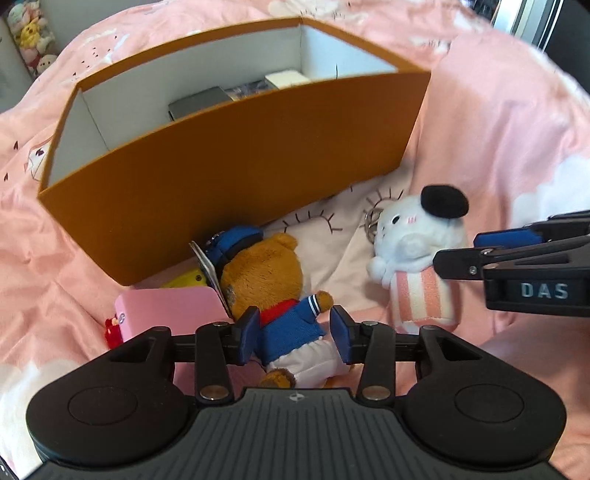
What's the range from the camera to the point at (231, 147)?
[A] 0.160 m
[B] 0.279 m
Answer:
A
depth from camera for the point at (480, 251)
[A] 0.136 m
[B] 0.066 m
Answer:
A
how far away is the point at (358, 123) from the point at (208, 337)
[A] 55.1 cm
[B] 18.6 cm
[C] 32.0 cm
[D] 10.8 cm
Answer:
B
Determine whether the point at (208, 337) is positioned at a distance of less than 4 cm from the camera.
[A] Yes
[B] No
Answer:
B
